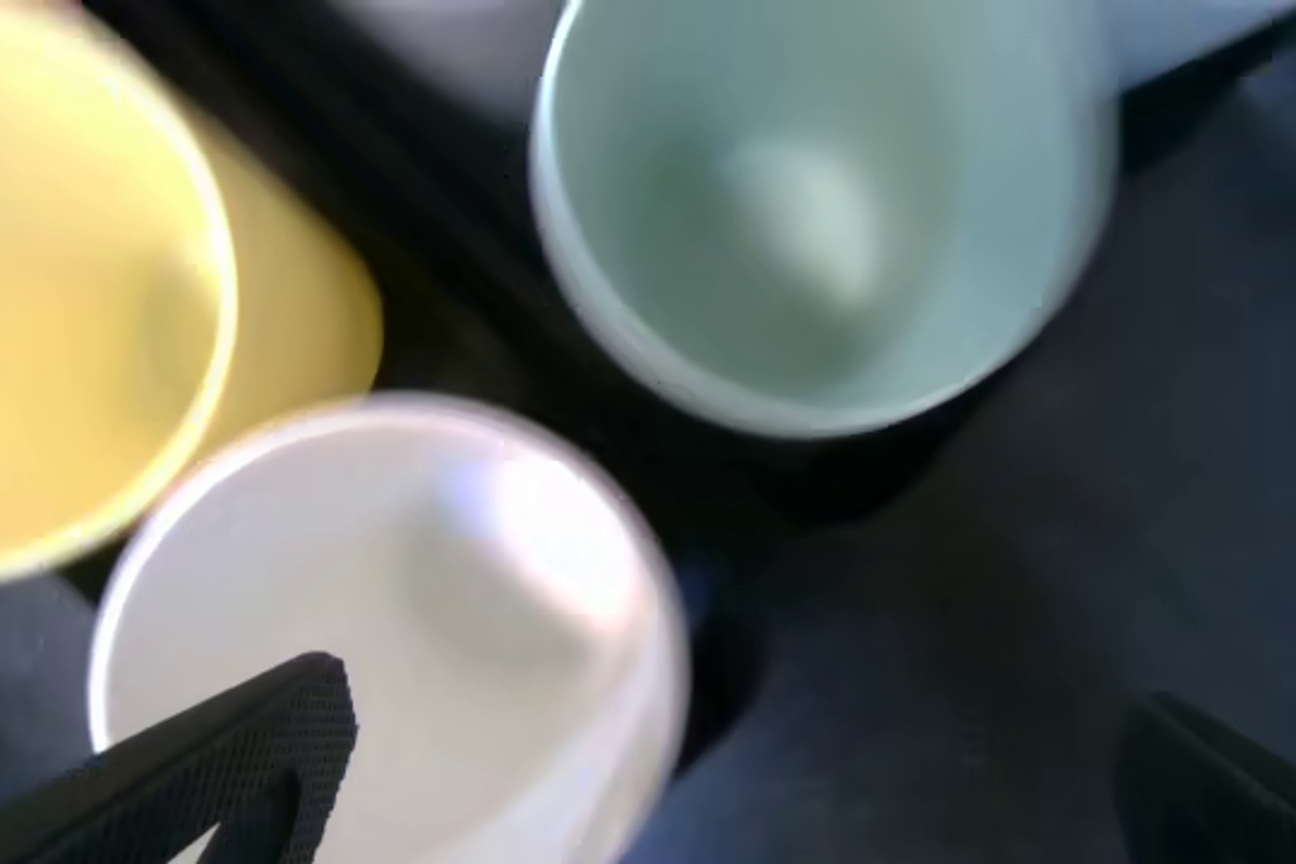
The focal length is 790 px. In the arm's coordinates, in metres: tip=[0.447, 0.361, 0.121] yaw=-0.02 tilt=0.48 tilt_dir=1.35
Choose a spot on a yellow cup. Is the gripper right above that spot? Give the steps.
Yellow cup: at (87, 337)
Going straight down, the gripper lands at: (693, 570)
Offset right in the picture ≈ -0.127 m
Offset up in the picture ≈ 0.049 m
Picture right, in the arm's axes = (cos(yaw), sin(yaw)) = (cos(-0.02), sin(-0.02)) = (1.000, -0.020)
Picture up, in the arm's axes = (-sin(yaw), cos(yaw)) = (0.020, 1.000)
Move = offset right * picture right + offset up * picture up = -0.127 * (1.000, -0.020) + 0.049 * (0.020, 1.000) = (-0.126, 0.052) m
Goal = tip + move = (0.447, 0.361) + (-0.126, 0.052) = (0.321, 0.413) m
Length of the move = sqrt((-0.126)^2 + 0.052^2) = 0.136 m
Lined up (within 0.02 m)? 0.136 >= 0.02, so no
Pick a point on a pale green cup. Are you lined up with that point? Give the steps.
Pale green cup: at (805, 217)
Going straight down, the gripper lands at: (693, 570)
Offset right in the picture ≈ 0.024 m
Offset up in the picture ≈ 0.086 m
Picture right, in the arm's axes = (cos(yaw), sin(yaw)) = (cos(-0.02), sin(-0.02)) = (1.000, -0.020)
Picture up, in the arm's axes = (-sin(yaw), cos(yaw)) = (0.020, 1.000)
Move = offset right * picture right + offset up * picture up = 0.024 * (1.000, -0.020) + 0.086 * (0.020, 1.000) = (0.026, 0.086) m
Goal = tip + move = (0.447, 0.361) + (0.026, 0.086) = (0.473, 0.447) m
Length of the move = sqrt(0.026^2 + 0.086^2) = 0.090 m
Lined up (within 0.02 m)? 0.090 >= 0.02, so no
